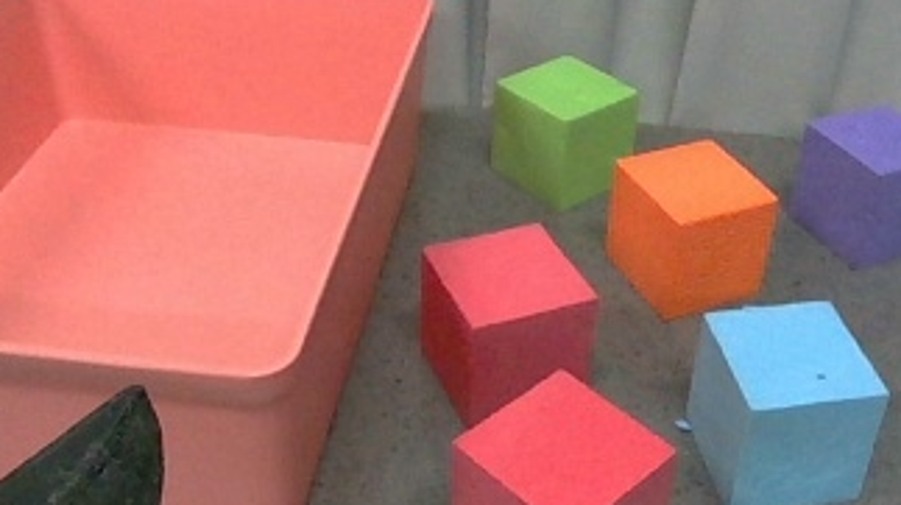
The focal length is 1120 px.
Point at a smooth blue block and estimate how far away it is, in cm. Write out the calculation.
Pixel: (785, 392)
Edges: (689, 417), (886, 397)
Apparent span = sqrt((886 - 689)^2 + (417 - 397)^2) = 198 px
True span: about 8.3 cm
Distance = focal length * true span / apparent span = 1120 * 8.3 / 198 = 46.9 cm
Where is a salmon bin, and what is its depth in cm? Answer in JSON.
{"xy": [129, 177], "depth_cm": 64.2}
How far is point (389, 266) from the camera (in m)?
0.588
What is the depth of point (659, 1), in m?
0.702
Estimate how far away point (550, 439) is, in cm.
40.7
